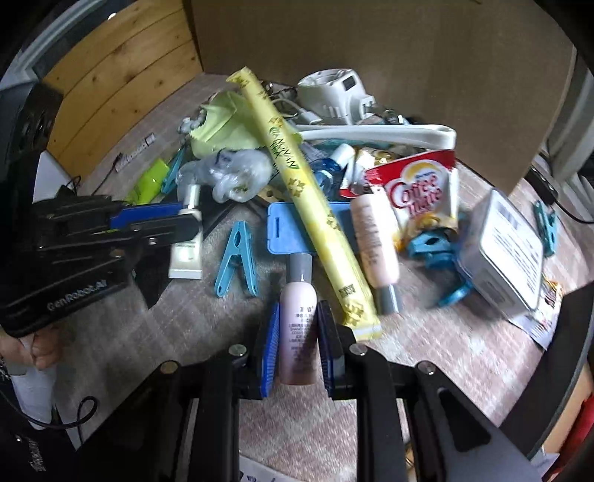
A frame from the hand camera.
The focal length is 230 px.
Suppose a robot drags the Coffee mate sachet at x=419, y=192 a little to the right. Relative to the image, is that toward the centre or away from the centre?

away from the centre

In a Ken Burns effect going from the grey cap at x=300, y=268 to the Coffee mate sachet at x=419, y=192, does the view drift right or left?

right

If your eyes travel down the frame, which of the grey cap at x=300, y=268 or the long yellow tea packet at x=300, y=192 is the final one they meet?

the grey cap

